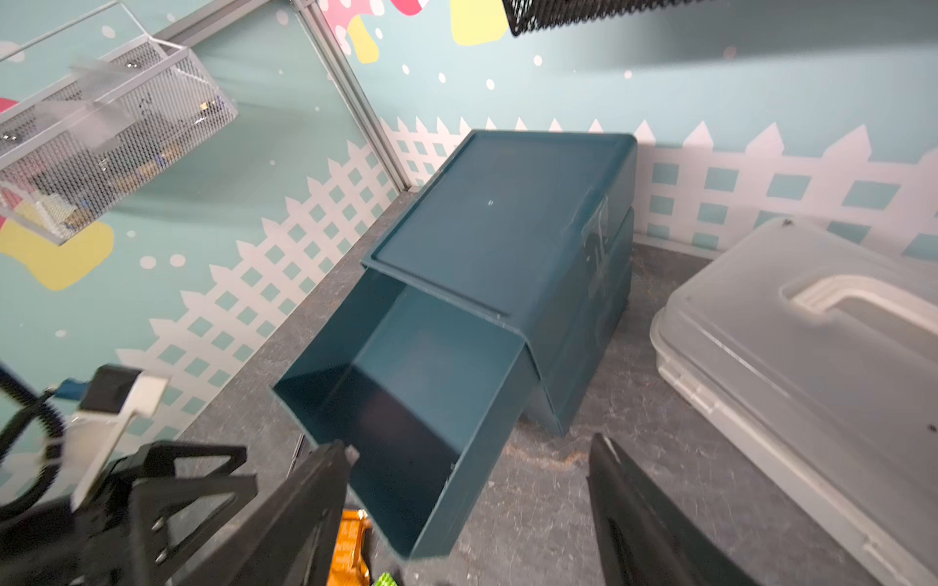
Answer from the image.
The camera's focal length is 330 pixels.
The lateral correction needed for the pale loop handle @ (838, 287) is to the right.
The axial distance from the jaws to the pale loop handle @ (838, 287) is 161 millimeters.
